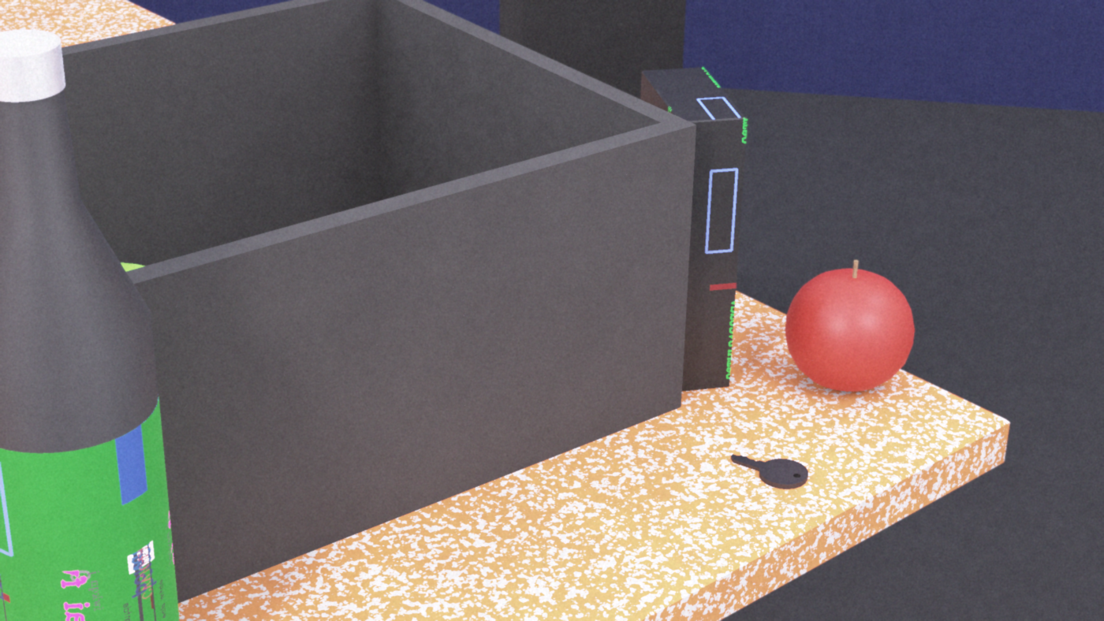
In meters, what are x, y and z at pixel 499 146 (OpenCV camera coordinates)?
(-0.031, -0.097, 1.104)

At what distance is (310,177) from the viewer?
46.88 inches

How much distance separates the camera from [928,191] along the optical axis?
3.23 metres

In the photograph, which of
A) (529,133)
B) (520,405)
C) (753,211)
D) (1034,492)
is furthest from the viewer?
(753,211)

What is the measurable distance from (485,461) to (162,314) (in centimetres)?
22.1

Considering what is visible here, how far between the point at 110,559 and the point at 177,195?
429mm

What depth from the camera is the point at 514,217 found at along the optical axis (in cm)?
92.0

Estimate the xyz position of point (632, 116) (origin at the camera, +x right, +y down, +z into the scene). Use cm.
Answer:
(4.3, -10.3, 99.4)

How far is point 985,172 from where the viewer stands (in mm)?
3309

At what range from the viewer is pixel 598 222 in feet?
3.14

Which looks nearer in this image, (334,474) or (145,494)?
(145,494)

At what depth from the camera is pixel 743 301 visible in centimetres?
117.0

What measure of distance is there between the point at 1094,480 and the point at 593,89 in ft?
5.18

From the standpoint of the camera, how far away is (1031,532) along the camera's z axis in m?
2.30

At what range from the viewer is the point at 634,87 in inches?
101.29

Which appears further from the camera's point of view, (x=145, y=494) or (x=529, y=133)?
(x=529, y=133)

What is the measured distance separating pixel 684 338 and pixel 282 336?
0.857 ft
